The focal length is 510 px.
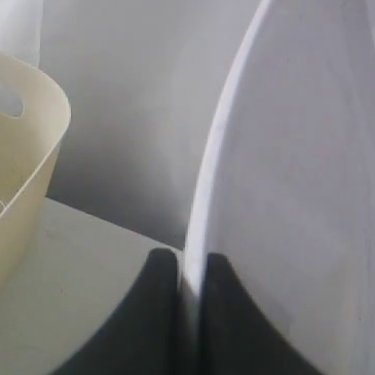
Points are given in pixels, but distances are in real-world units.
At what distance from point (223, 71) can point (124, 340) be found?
1.175ft

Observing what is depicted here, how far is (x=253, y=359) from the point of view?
2.88 inches

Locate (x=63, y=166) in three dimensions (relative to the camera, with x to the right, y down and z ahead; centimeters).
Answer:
(-12.7, -2.2, 52.0)

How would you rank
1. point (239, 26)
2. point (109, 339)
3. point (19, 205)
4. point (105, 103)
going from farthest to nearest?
point (105, 103)
point (239, 26)
point (19, 205)
point (109, 339)

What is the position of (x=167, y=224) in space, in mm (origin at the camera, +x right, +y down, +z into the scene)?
(-20, 38, 526)

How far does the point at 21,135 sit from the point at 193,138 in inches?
6.01

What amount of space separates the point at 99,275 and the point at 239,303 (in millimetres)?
363

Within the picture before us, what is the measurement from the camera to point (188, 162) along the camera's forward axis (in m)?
0.485

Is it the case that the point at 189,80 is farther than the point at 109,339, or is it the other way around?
the point at 189,80

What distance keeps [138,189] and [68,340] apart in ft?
0.569

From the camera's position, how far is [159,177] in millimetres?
505

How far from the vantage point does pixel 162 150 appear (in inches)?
19.03

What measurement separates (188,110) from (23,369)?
24.0cm

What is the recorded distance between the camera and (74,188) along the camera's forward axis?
52.2 cm

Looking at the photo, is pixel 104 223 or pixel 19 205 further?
pixel 104 223

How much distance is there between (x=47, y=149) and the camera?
1.267 ft

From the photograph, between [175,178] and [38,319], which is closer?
[38,319]

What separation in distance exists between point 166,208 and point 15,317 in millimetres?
184

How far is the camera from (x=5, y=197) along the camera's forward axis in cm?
45.2

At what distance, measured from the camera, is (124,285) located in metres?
0.439

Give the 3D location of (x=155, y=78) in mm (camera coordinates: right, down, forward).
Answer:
(-28, -95, 434)

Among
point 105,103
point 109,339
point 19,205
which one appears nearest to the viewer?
point 109,339

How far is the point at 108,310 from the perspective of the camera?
0.420 m
